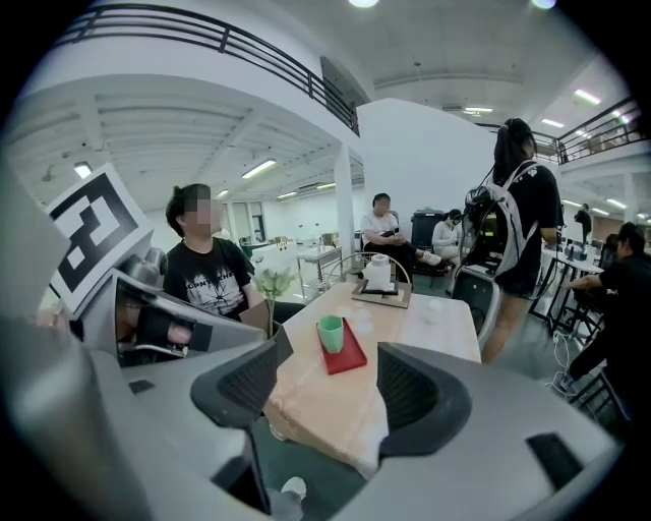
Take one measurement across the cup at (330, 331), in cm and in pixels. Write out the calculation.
Physical span ≈ 10.1 cm
Edges: (330, 315), (330, 353)
Span in the image = 353 - 315 = 38 px
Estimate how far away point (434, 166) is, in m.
2.223
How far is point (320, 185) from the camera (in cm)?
471.6
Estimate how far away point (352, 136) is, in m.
2.591
